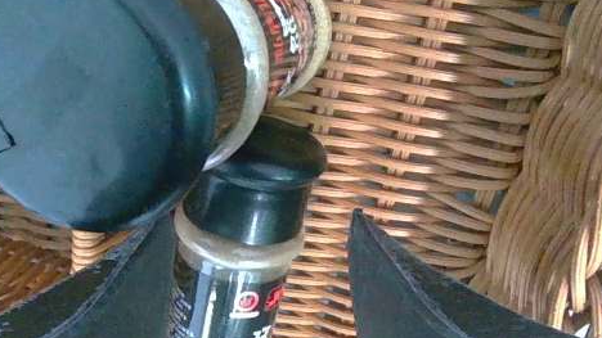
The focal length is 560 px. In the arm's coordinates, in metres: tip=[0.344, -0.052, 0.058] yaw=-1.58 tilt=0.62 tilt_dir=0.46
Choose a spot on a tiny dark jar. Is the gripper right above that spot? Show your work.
Tiny dark jar: at (230, 298)
Spot straight below the gripper: (262, 229)
Offset right in the picture ≈ -0.010 m
Offset up in the picture ≈ -0.024 m
Picture right, in the arm's axes = (cos(yaw), sin(yaw)) = (cos(-1.58), sin(-1.58)) = (-0.009, -1.000)
Picture up, in the arm's axes = (-sin(yaw), cos(yaw)) = (1.000, -0.009)
Move = offset right · picture right + offset up · picture up = -0.010 · (-0.009, -1.000) + (-0.024) · (1.000, -0.009) = (-0.024, 0.010) m
New position = tip + move = (0.344, -0.052) + (-0.024, 0.010) = (0.320, -0.042) m
Distance to move = √((-0.024)² + 0.010²) = 0.026 m
Lined up (within 0.02 m)? 0.026 ≥ 0.02, so no
